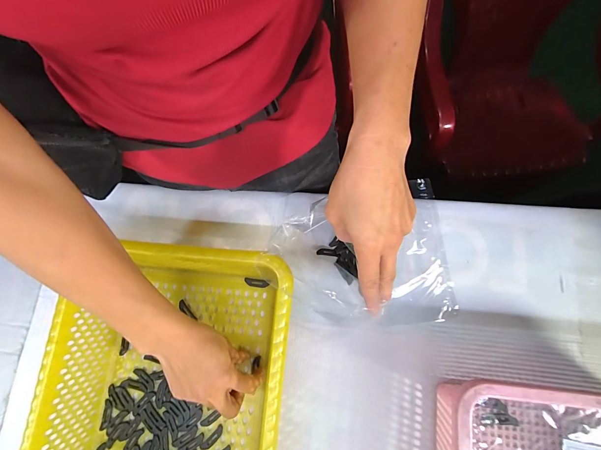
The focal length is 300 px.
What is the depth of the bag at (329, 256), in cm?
41.2
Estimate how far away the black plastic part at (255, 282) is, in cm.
40.7
